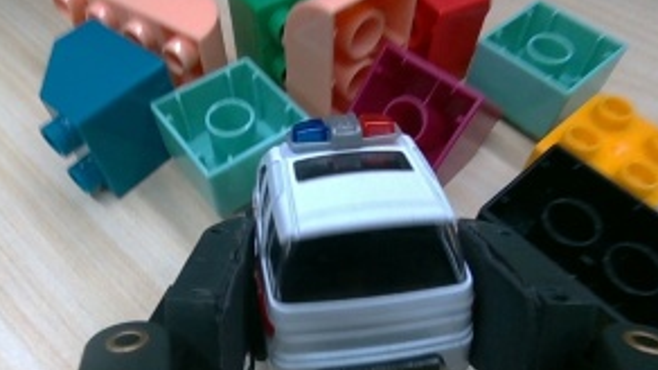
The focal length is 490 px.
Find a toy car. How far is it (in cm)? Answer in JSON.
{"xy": [363, 276], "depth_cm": 7.4}
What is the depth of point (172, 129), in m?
0.13
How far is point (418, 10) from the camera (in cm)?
15.0
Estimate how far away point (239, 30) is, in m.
0.16
